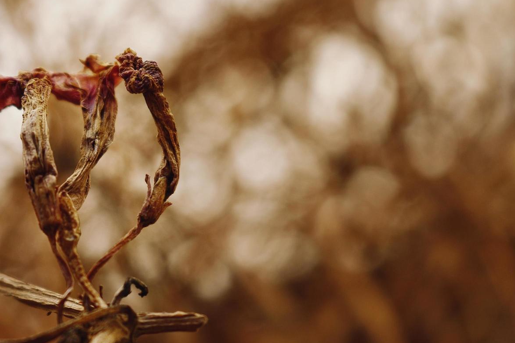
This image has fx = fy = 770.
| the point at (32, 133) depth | 0.141 meters |
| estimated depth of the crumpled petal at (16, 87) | 0.155 meters |
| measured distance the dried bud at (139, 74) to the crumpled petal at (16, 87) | 0.026 meters |
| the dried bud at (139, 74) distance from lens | 0.148 meters |
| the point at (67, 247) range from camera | 0.140 meters |
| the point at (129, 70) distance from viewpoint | 0.149 meters |
